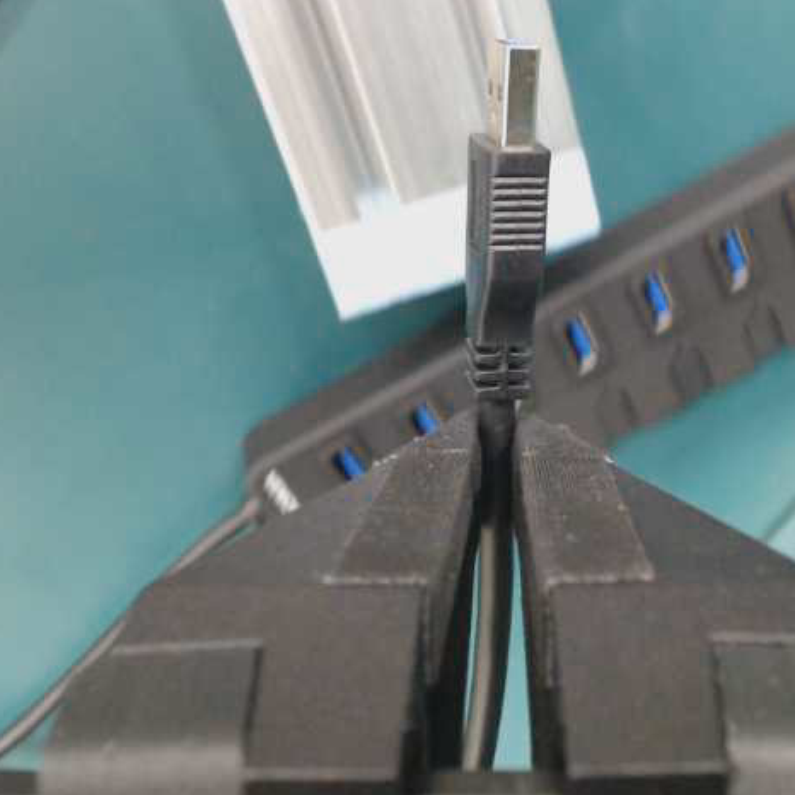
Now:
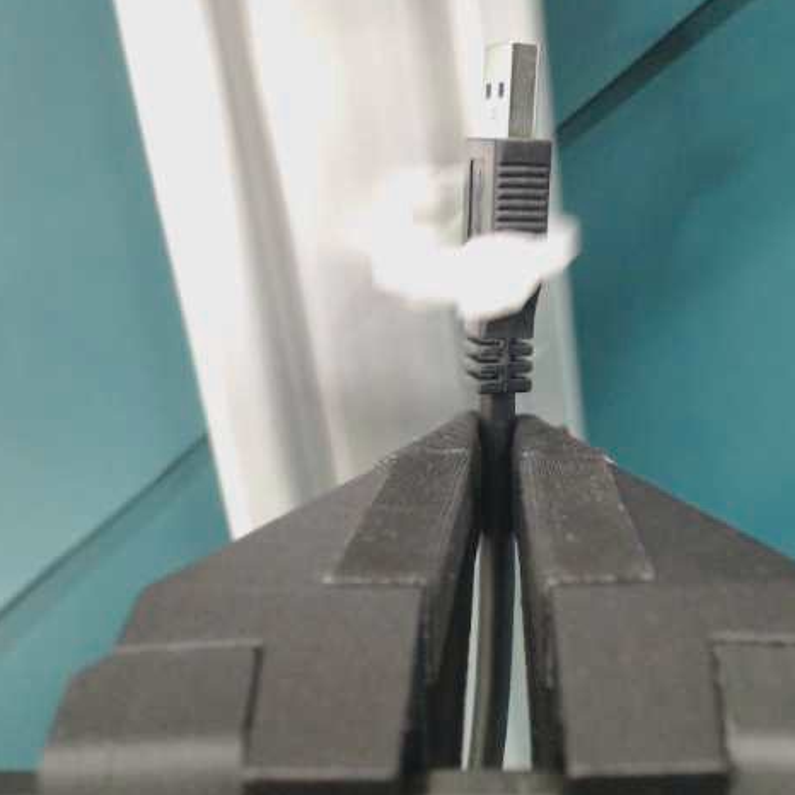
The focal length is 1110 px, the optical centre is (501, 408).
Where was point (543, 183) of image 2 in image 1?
moved
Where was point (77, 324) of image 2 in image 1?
out of view
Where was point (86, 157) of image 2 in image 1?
out of view
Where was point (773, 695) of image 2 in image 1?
on the gripper
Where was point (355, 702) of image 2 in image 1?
on the gripper
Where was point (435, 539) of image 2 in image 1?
on the gripper
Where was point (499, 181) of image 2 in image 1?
moved
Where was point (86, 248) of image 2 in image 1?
out of view
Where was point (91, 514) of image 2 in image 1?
out of view
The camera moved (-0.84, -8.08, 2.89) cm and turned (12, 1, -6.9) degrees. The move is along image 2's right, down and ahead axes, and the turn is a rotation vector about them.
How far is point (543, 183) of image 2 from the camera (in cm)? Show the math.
In image 1: it moved, so can't triangulate
Depth ≈ 14.4 cm
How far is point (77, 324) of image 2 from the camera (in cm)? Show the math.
In image 1: out of view, so can't triangulate
Depth ≈ 19.4 cm
